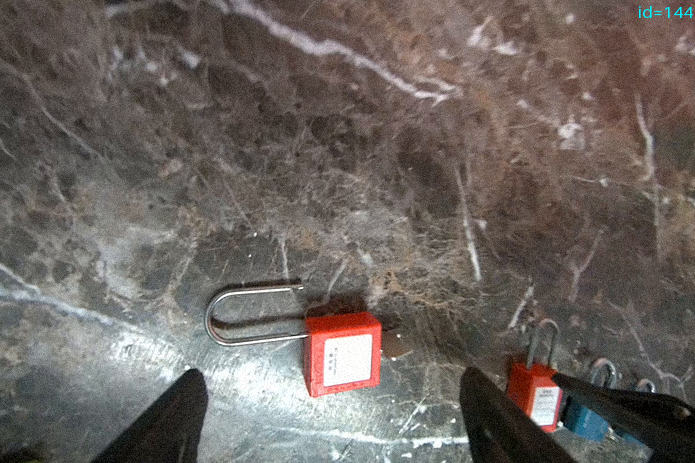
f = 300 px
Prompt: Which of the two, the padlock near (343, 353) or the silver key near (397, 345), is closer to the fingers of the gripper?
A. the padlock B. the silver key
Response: A.

